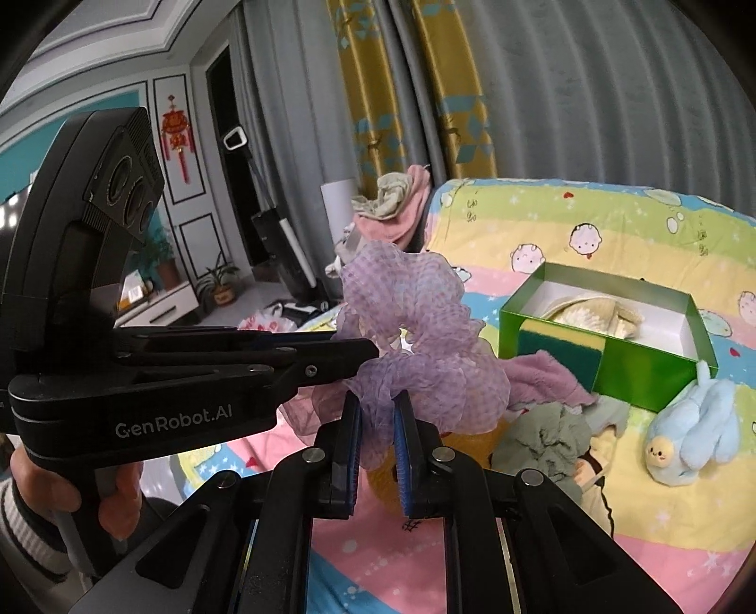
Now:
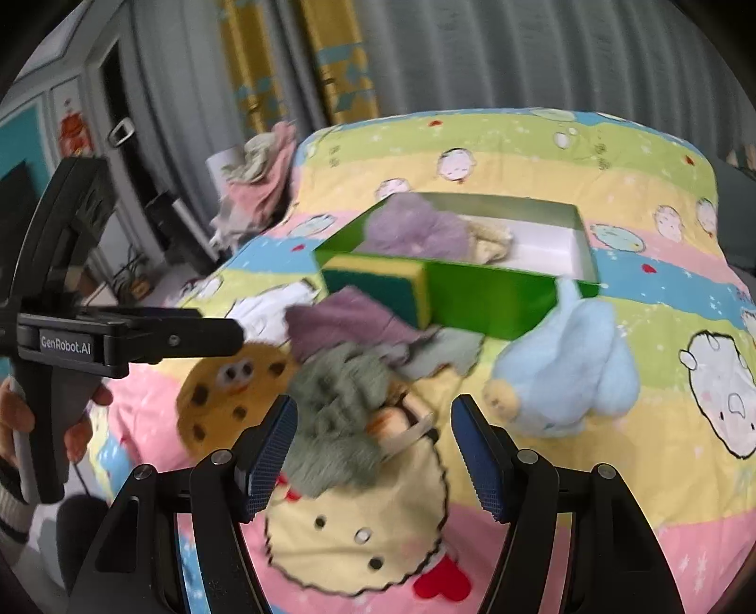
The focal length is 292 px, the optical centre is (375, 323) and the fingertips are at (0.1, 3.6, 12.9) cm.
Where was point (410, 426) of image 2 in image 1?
[596, 473]
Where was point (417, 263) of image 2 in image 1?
[601, 338]
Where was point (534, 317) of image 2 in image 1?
[668, 390]
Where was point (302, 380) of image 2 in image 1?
[525, 430]
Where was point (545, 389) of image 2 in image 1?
[691, 444]
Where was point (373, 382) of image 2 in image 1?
[581, 435]
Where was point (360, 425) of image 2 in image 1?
[573, 470]
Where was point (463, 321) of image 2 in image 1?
[614, 390]
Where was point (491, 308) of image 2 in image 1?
[634, 381]
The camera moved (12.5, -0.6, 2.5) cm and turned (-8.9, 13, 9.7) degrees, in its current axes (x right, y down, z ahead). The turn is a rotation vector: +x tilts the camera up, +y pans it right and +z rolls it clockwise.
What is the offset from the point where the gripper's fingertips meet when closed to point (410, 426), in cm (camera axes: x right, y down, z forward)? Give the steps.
Match in image 1: (596, 473)
Lens distortion: too large to triangulate
Estimated depth ~ 18.4 cm
Right of the camera ~ 2.4 cm
Down from the camera ~ 6.8 cm
From the fingertips = (right, down, depth) - fingertips = (2.4, 6.8, 18.4) - (0.1, 3.6, 12.9) = (2.3, 3.2, 5.5) cm
Between the fingers? no
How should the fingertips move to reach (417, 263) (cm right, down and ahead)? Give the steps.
Match in image 1: (601, 338)
Lens distortion: too large to triangulate
Estimated depth ~ 23.2 cm
Right of the camera ~ 3.5 cm
Down from the camera ~ -4.9 cm
From the fingertips = (right, down, depth) - fingertips = (3.5, -4.9, 23.2) - (0.1, 3.6, 12.9) = (3.4, -8.5, 10.3) cm
Between the fingers? no
